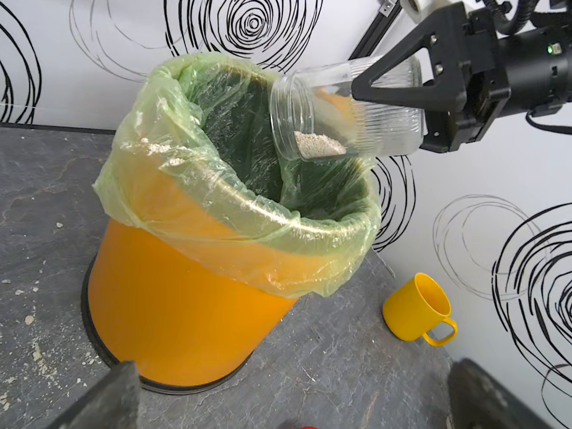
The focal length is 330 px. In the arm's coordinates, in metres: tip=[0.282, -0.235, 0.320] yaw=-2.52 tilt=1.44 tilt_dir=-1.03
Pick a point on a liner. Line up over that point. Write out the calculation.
Liner: pixel (233, 212)
Going straight down, the gripper lands: below the picture
Offset right in the picture ≈ -0.011 m
Offset up in the picture ≈ 0.120 m
Picture right, in the arm's axes = (cos(yaw), sin(yaw)) = (cos(-2.52), sin(-2.52)) = (-0.813, -0.582)
Picture up, in the arm's axes = (-sin(yaw), cos(yaw)) = (0.582, -0.813)
Move = offset right × picture right + offset up × picture up = -0.011 × (-0.813, -0.582) + 0.120 × (0.582, -0.813) = (0.079, -0.091) m
Target = tip + move = (0.282, -0.235) + (0.079, -0.091) = (0.361, -0.326) m
Distance to move = √(0.079² + (-0.091)²) = 0.121 m
Already lined up (within 0.02 m)? 0.121 ≥ 0.02, so no
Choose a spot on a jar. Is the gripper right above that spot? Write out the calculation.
Jar: pixel (342, 114)
Going straight down, the gripper lands: below the picture
Offset right in the picture ≈ 0.045 m
Offset up in the picture ≈ 0.209 m
Picture right, in the arm's axes = (cos(yaw), sin(yaw)) = (cos(-2.52), sin(-2.52)) = (-0.813, -0.582)
Picture up, in the arm's axes = (-sin(yaw), cos(yaw)) = (0.582, -0.813)
Move = offset right × picture right + offset up × picture up = 0.045 × (-0.813, -0.582) + 0.209 × (0.582, -0.813) = (0.085, -0.196) m
Target = tip + move = (0.282, -0.235) + (0.085, -0.196) = (0.367, -0.431) m
Distance to move = √(0.085² + (-0.196)²) = 0.214 m
Lined up (within 0.02 m)? 0.214 ≥ 0.02, so no
